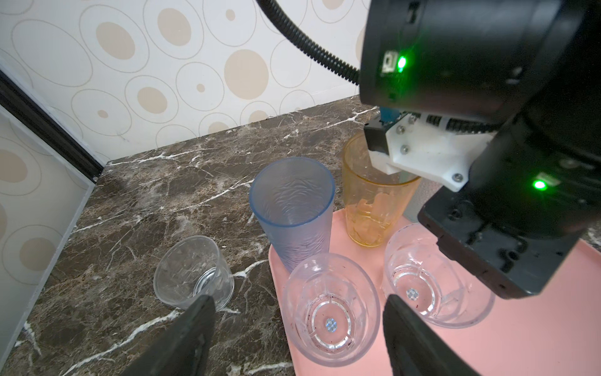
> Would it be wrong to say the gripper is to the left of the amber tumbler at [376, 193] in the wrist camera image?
no
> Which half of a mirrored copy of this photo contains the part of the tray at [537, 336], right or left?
left
